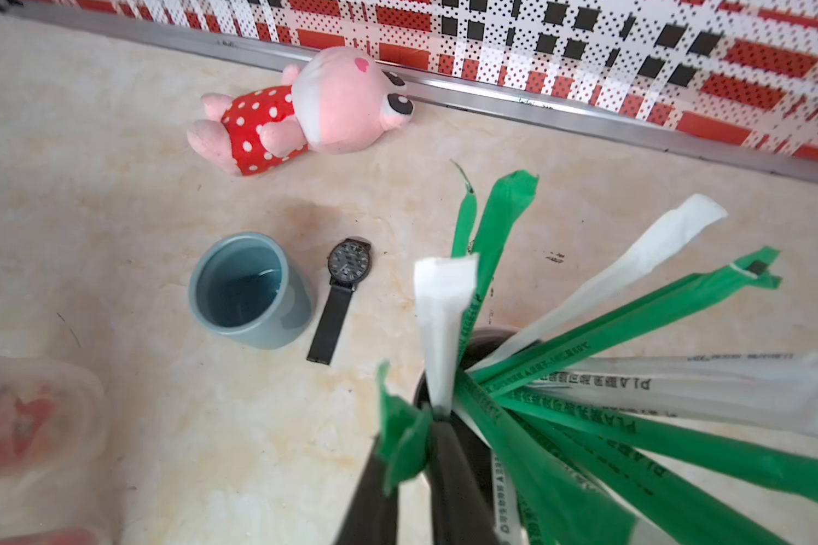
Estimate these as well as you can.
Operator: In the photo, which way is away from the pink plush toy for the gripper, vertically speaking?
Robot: Down
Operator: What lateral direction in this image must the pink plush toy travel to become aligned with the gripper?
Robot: Right
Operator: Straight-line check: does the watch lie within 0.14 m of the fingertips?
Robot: Nope
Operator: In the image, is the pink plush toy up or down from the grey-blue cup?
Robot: Up
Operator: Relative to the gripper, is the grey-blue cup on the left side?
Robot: Yep
